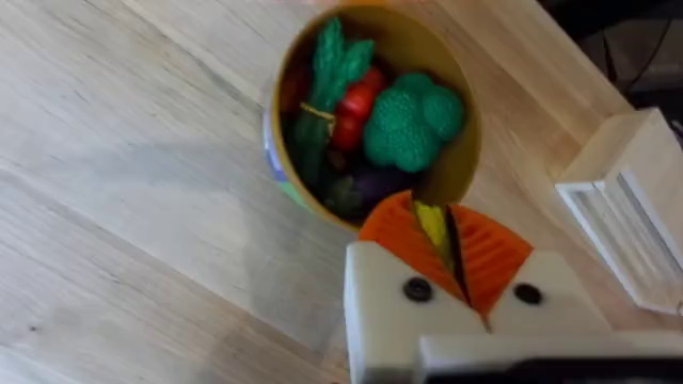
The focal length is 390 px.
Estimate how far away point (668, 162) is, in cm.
39.0
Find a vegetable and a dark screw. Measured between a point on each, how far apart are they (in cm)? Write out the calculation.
Vegetable: at (413, 124), depth ≈ 24.4 cm
Dark screw: at (418, 292), depth ≈ 11.6 cm
Offset in the image plane ≈ 7.7 cm
Depth offset = 24.4 - 11.6 = 12.8 cm
Straight-line distance = √(offset in the image plane² + depth offset²) = √(7.7² + 12.8²) = 14.9 cm
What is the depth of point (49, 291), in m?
0.256
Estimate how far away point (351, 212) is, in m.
0.265
